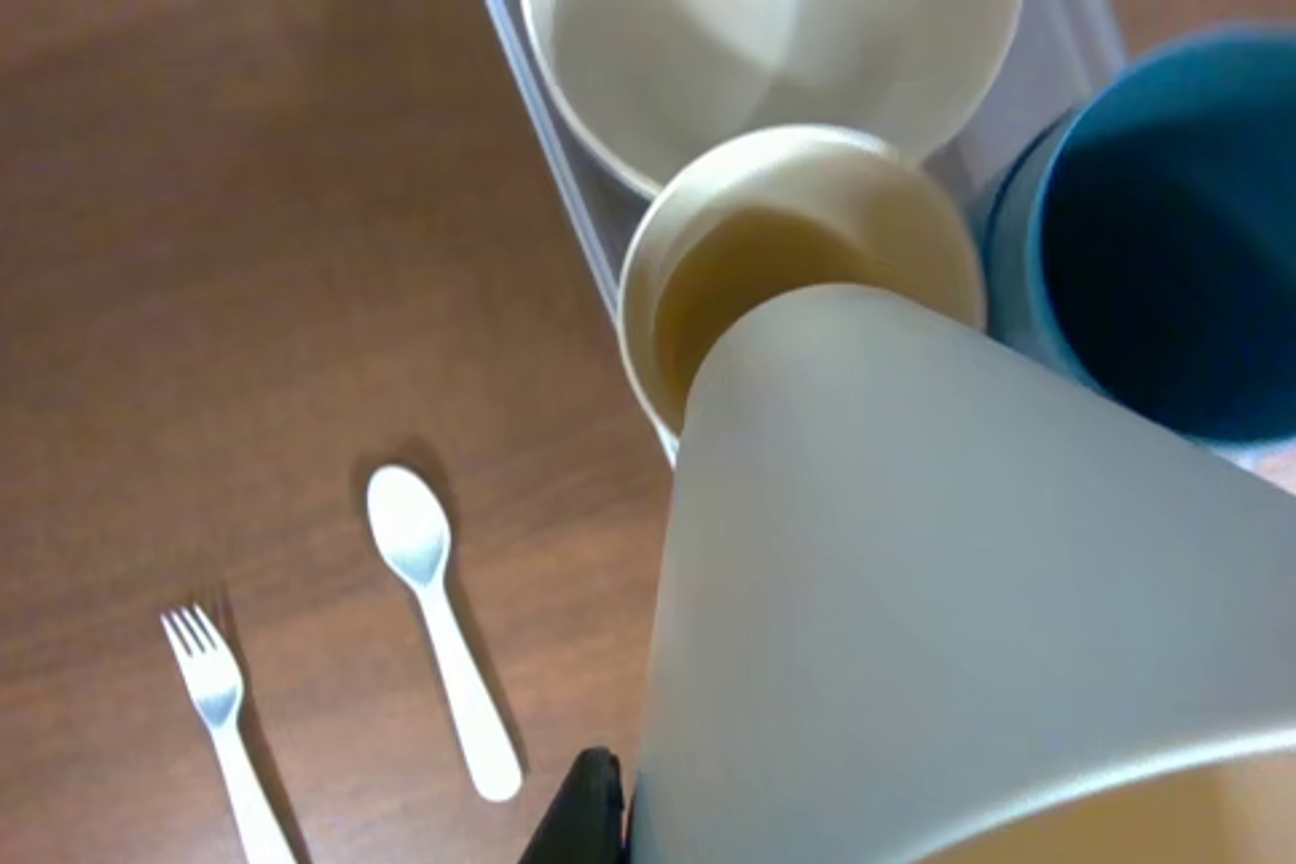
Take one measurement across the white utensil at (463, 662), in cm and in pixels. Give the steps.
Actual size ≈ 16.1 cm
Edge pixels: (387, 469), (516, 793)
Size in the image = √((516 − 387)² + (793 − 469)²) = 349 px
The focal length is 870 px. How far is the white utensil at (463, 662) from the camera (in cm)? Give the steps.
Distance from the camera = focal length × actual size ÷ size in the image = 870 × 16.1 ÷ 349 = 40.1 cm
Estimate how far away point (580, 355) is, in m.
0.391
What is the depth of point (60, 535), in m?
0.403
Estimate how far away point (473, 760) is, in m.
0.404
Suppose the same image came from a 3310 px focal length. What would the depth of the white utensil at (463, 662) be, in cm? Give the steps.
Distance from the camera = focal length × actual size ÷ size in the image = 3310 × 16.1 ÷ 349 = 152.7 cm
